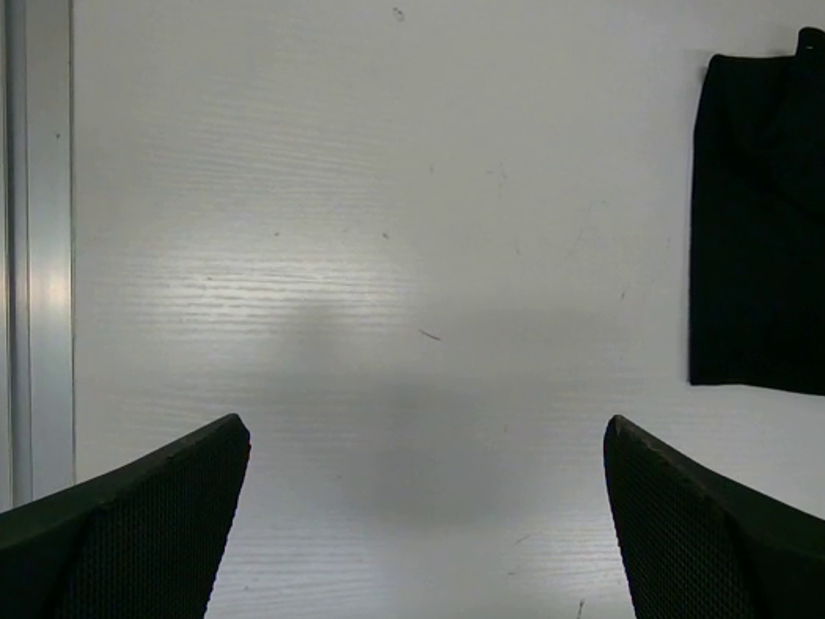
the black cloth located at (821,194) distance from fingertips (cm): 34.4
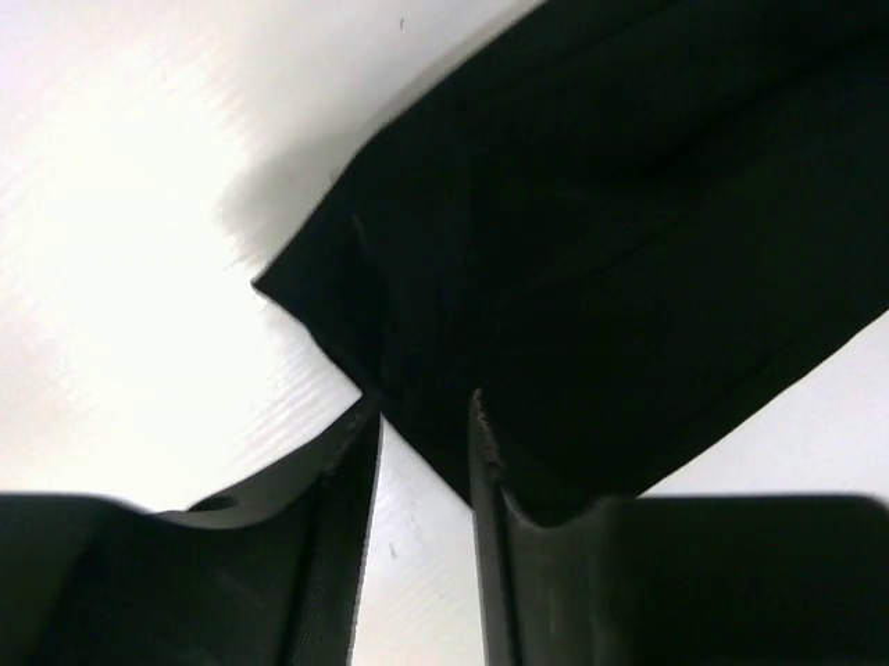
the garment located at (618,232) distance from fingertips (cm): 12.0
